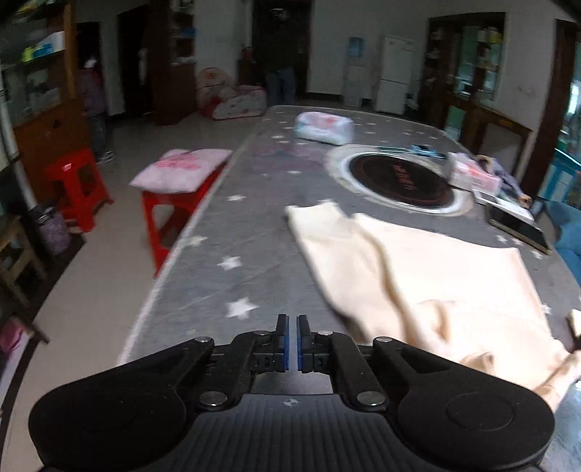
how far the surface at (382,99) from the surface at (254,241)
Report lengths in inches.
Close to 176.6 in.

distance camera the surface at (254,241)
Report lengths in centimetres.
Maybe 32.9 cm.

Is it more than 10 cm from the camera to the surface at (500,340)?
yes

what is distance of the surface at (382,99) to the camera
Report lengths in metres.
Around 3.711 m.

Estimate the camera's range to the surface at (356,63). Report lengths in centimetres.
I'd estimate 362.8 cm.

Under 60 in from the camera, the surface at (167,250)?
yes

